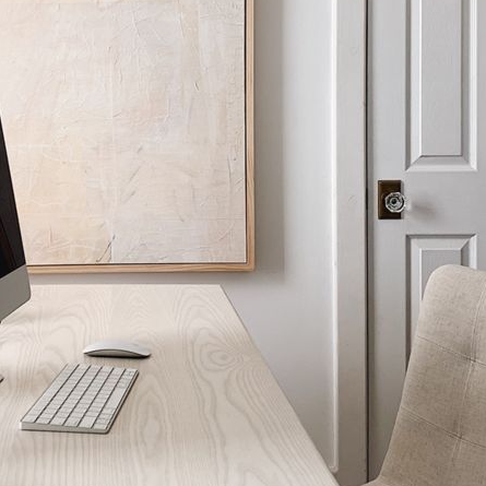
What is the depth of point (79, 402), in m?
1.21
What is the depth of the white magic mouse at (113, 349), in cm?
145.4
